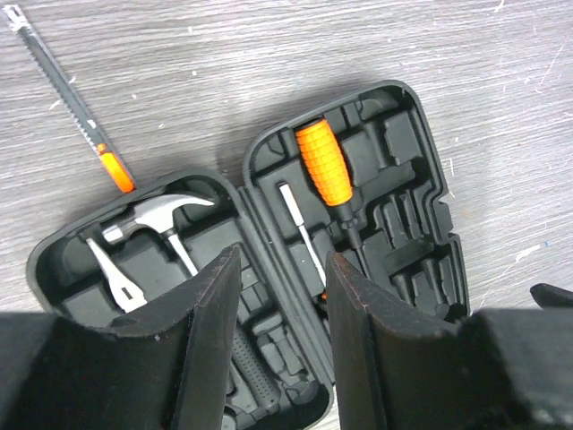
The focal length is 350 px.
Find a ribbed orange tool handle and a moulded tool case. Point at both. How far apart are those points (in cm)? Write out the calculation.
Ribbed orange tool handle: at (319, 147), depth ≈ 24.9 cm
Moulded tool case: at (281, 378), depth ≈ 30.8 cm
Difference in the image plane ≈ 19.3 cm
Depth difference = 30.8 - 24.9 = 5.9 cm
Distance = √(difference in the image plane² + depth difference²) = √(19.3² + 5.9²) = 20.2 cm
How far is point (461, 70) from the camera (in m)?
0.298
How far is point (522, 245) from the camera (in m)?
0.376
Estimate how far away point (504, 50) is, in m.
0.305
